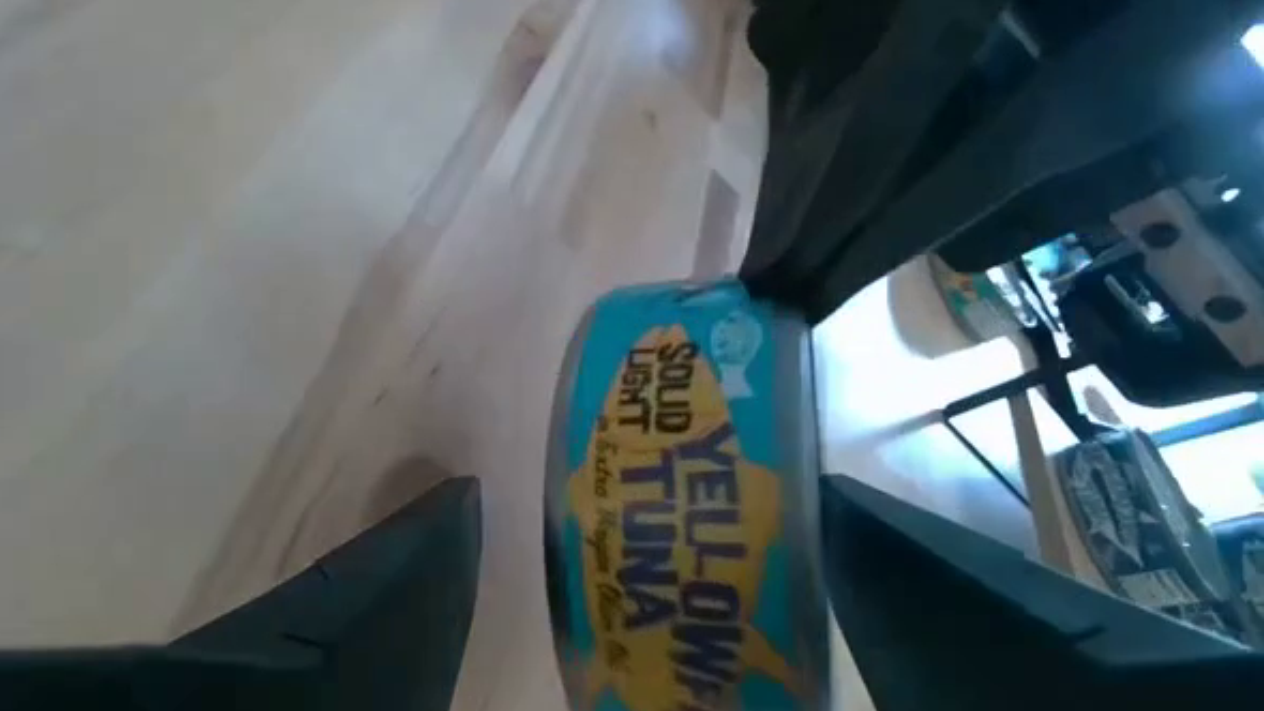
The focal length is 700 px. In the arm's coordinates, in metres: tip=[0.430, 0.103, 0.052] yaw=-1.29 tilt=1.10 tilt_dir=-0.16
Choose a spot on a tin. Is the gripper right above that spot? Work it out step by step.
Tin: at (697, 557)
Where the gripper would land: (659, 500)
Gap right in the image ≈ -0.009 m, ignoring height (the point only appears right of the landing spot because of the viewpoint)
Gap up in the image ≈ -0.015 m
Image right, in the arm's axes = (cos(yaw), sin(yaw)) = (cos(-1.29), sin(-1.29)) = (0.277, -0.961)
Image up, in the arm's axes = (-sin(yaw), cos(yaw)) = (0.961, 0.277)
Move = gap right × image right + gap up × image up = -0.009 × (0.277, -0.961) + (-0.015) × (0.961, 0.277) = (-0.017, 0.004) m
New position = tip + move = (0.430, 0.103) + (-0.017, 0.004) = (0.413, 0.107) m
Length of the move = √((-0.017)² + 0.004²) = 0.017 m
Lined up (within 0.02 m)? 0.017 < 0.02, so yes
